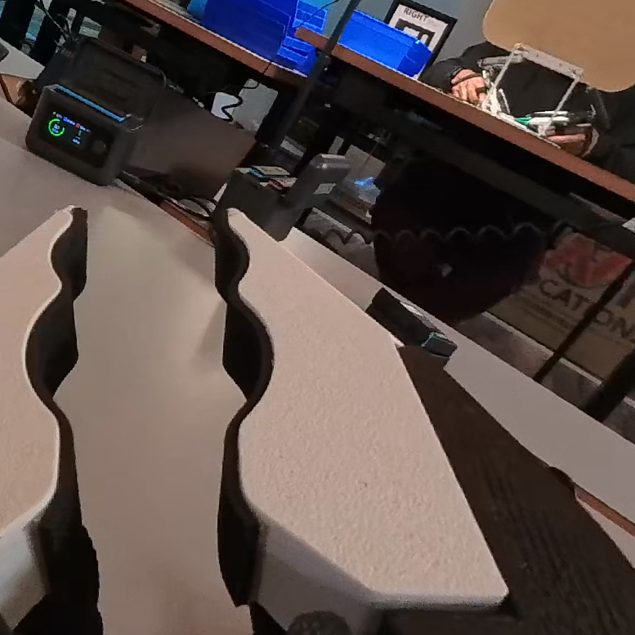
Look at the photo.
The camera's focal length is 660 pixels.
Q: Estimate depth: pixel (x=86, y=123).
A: roughly 17.6 in
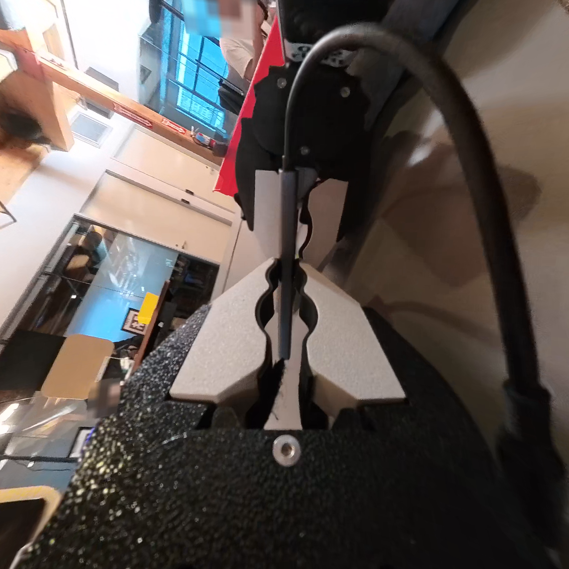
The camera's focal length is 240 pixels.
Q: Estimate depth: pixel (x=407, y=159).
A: roughly 6.3 in
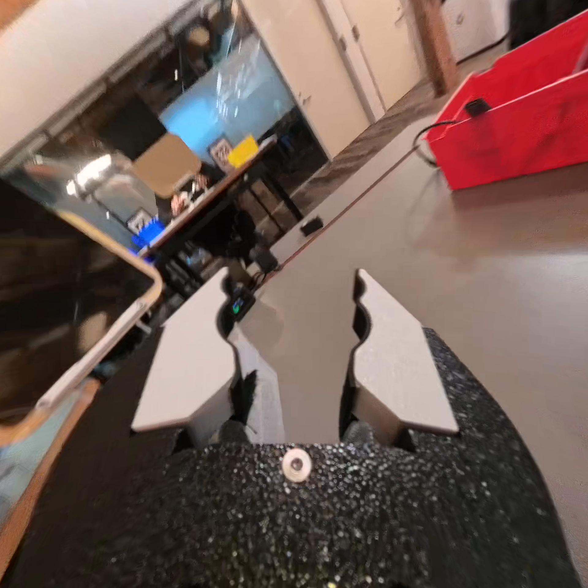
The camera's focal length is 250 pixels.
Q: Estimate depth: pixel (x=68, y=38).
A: roughly 102.2 in
